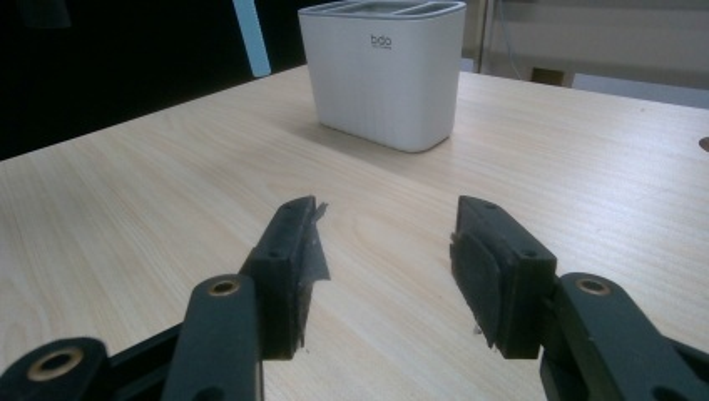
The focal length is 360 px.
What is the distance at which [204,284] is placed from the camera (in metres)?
0.068

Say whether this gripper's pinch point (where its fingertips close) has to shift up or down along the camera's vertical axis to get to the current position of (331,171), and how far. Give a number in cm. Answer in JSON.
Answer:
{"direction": "up", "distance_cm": 3.1}

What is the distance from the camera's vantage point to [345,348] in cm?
17.4

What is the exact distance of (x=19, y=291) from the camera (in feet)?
0.727

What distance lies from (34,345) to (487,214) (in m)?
0.235

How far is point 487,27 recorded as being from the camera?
1.554 metres

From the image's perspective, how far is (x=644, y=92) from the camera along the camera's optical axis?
6.196ft

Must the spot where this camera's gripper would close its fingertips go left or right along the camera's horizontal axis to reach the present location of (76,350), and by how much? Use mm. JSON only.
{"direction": "left", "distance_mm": 51}

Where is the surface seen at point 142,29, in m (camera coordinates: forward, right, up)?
(0.515, -0.301, 0.244)

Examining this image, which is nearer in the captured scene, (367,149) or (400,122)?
(400,122)

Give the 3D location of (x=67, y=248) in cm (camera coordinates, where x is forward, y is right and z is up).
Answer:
(25.3, -20.0, -3.4)

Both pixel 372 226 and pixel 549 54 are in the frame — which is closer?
pixel 372 226

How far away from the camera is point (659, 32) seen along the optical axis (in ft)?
3.920

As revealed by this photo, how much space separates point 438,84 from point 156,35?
17.74 inches

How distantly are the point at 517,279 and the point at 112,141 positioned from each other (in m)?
0.455

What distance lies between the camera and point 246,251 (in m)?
0.236

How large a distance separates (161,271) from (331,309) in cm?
11.5

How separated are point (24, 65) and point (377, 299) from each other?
20.95 inches

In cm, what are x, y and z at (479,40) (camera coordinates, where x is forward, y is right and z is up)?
(157.9, 54.7, 69.6)

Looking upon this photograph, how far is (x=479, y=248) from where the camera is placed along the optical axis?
0.274 ft

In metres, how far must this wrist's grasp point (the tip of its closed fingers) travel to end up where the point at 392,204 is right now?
0.154

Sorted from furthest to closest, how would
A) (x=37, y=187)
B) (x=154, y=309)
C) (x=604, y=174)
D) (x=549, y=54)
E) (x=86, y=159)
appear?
(x=549, y=54), (x=86, y=159), (x=37, y=187), (x=604, y=174), (x=154, y=309)

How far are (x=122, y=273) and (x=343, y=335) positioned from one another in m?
0.151

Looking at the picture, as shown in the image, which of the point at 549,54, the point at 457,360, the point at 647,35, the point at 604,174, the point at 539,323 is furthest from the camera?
the point at 549,54

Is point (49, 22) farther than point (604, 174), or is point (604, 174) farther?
point (604, 174)

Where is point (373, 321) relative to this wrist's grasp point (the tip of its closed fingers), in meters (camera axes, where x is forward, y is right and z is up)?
(0.073, 0.001, -0.055)

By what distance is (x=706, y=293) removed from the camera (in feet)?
0.593
